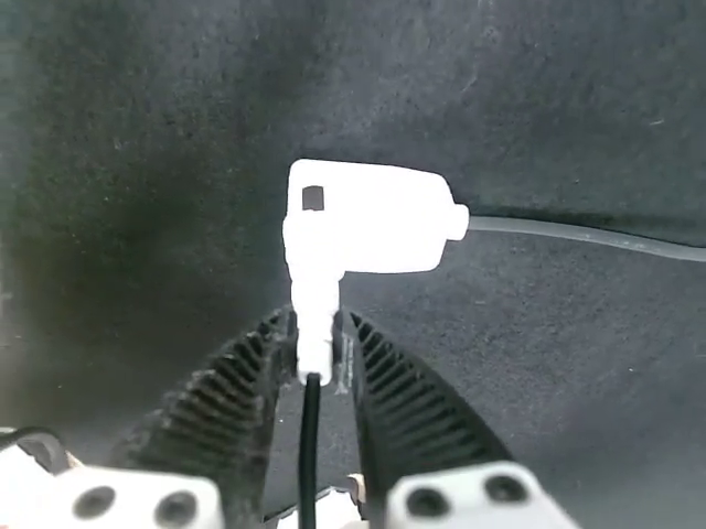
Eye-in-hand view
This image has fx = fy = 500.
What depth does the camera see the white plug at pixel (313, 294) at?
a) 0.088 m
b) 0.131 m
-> b
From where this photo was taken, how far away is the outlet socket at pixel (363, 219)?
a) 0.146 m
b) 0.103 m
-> a
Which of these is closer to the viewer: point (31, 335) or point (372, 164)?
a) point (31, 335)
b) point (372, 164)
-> b
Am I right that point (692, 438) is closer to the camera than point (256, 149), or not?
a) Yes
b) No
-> b
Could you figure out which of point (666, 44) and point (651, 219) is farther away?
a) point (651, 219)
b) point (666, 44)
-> a
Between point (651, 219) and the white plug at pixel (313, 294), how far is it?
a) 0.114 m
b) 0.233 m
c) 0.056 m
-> a
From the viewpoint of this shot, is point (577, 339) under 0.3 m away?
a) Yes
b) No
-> a
